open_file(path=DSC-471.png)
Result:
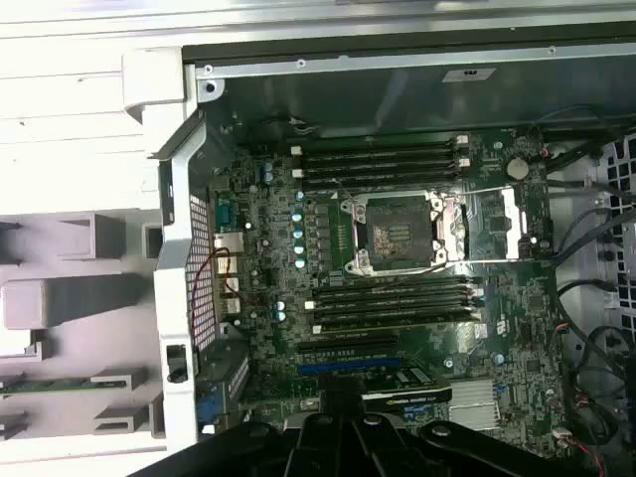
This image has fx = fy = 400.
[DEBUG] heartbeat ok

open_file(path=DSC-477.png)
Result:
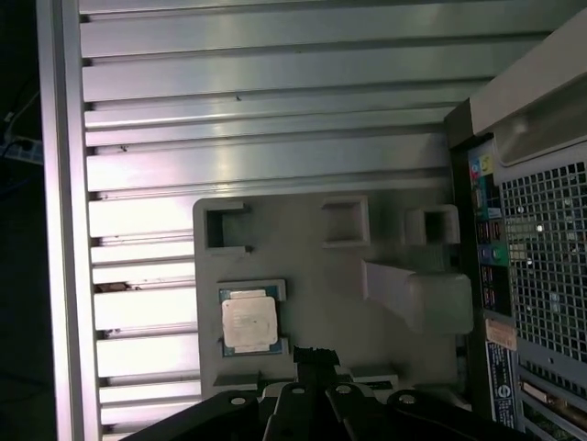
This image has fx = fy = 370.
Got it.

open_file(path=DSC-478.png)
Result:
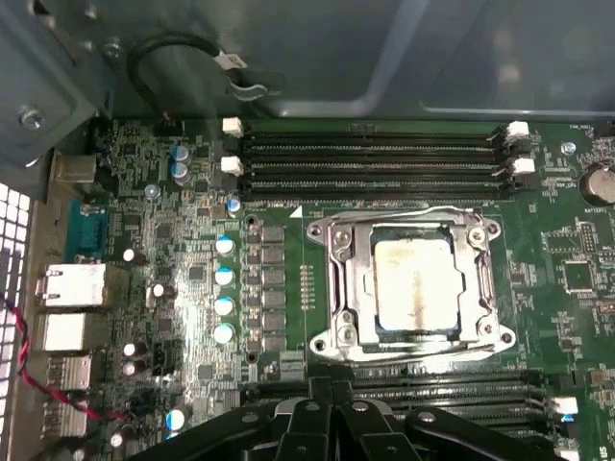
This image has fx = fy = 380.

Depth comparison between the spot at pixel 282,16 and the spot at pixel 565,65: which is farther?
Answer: The spot at pixel 565,65.
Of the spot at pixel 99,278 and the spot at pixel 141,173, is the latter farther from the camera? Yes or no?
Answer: Yes.
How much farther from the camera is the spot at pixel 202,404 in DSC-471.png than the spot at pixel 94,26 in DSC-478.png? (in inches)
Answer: 3.7 inches.
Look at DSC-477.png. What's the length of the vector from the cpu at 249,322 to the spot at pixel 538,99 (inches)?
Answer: ~9.6 inches.
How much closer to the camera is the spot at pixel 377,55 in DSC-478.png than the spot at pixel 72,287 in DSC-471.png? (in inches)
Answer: 3.7 inches.
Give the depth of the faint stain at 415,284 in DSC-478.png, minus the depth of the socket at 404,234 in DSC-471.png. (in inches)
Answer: -6.8 inches.
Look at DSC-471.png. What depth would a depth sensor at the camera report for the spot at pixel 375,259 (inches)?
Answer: ~14.0 inches.
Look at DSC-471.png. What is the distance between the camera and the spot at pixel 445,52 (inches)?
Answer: ~8.4 inches.
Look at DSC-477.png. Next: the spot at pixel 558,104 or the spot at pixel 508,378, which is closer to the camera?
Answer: The spot at pixel 558,104.
